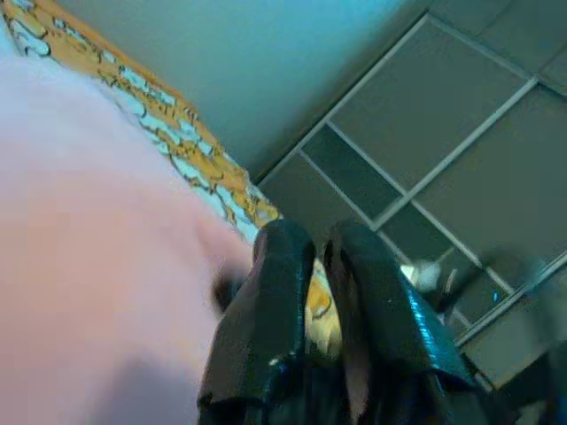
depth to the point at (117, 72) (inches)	34.6
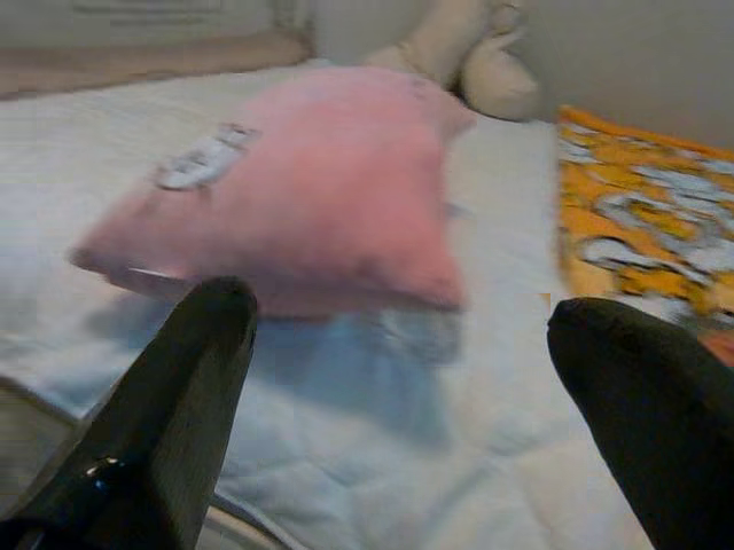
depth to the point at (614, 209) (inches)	28.1
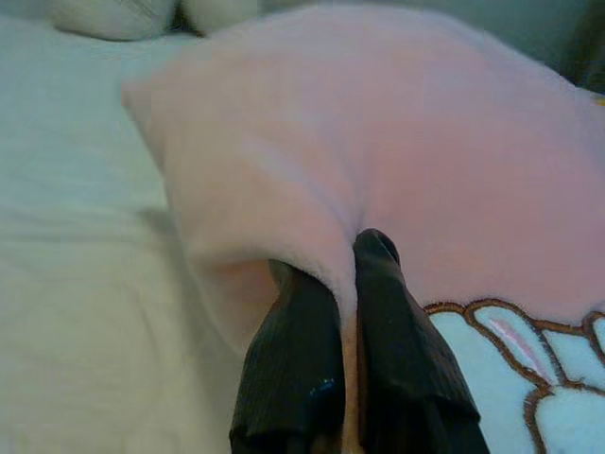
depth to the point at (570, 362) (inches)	4.3
